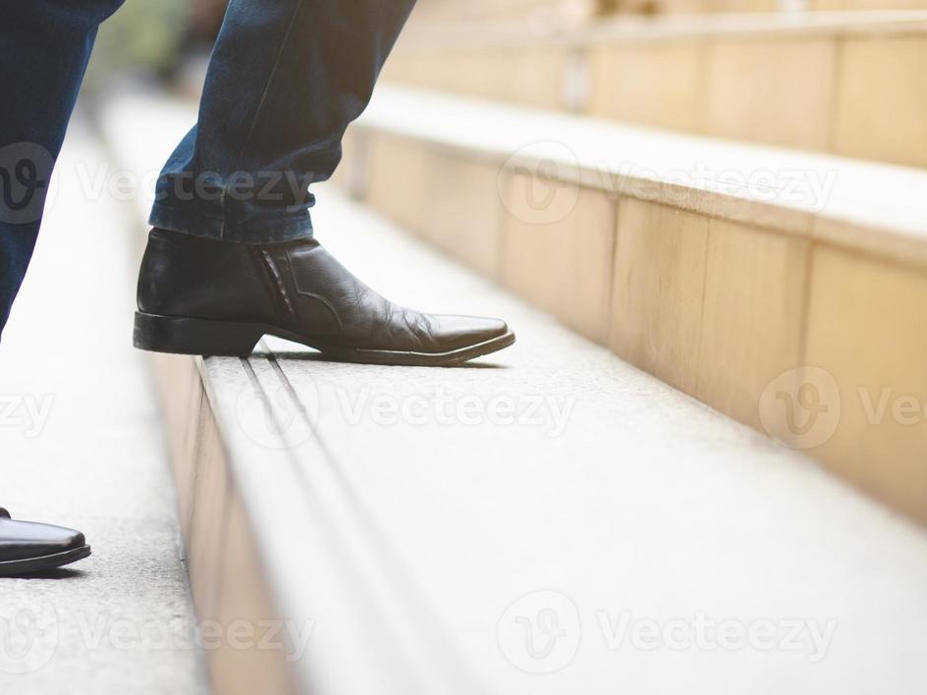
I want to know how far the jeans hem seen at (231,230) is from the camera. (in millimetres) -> 1460
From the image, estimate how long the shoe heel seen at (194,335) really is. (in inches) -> 3.9
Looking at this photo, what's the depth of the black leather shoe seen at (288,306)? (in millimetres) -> 1475
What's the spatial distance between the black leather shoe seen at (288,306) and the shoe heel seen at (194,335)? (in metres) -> 0.078
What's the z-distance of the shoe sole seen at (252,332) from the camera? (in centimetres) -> 148.4
